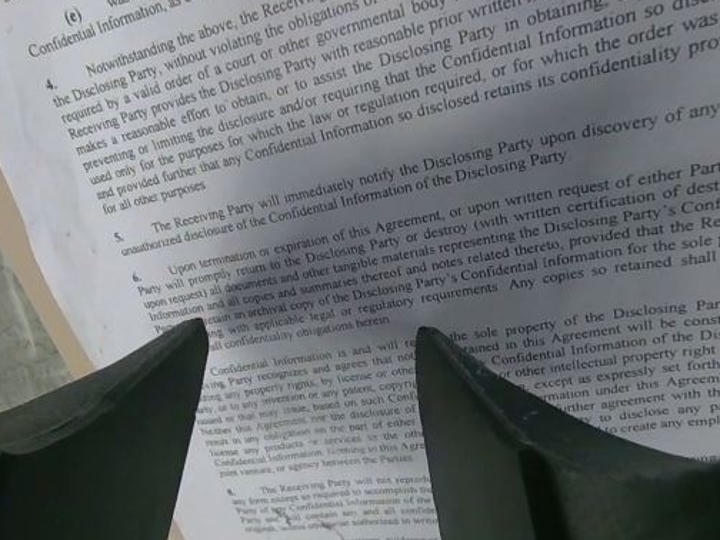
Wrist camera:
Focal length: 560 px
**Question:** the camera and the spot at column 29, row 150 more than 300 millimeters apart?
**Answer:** No.

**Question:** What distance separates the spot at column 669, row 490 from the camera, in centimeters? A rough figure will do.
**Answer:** 4 centimeters.

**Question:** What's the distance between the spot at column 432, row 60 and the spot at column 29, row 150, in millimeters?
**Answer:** 110 millimeters.

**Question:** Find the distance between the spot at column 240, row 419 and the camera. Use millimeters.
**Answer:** 175 millimeters.

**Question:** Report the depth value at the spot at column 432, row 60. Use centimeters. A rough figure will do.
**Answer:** 12 centimeters.

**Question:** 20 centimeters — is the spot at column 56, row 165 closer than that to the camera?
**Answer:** Yes.

